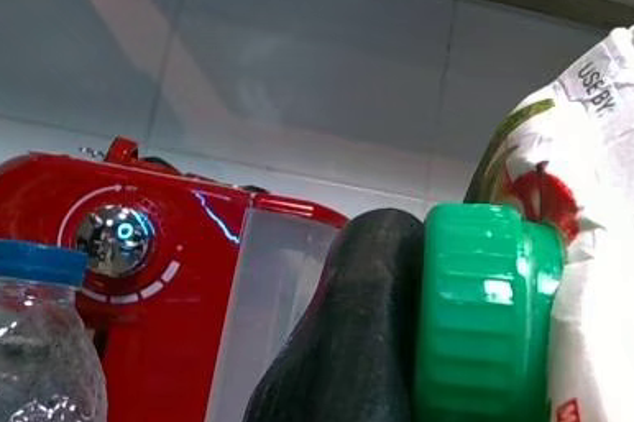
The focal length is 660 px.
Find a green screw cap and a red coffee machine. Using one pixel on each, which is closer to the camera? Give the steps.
Green screw cap: at (493, 261), depth ≈ 6.6 cm
Red coffee machine: at (204, 268), depth ≈ 40.3 cm
Compare the depths: 6.6 < 40.3
Closer: green screw cap
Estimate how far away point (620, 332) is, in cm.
6.2
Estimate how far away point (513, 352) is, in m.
0.06
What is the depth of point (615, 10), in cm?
69.6
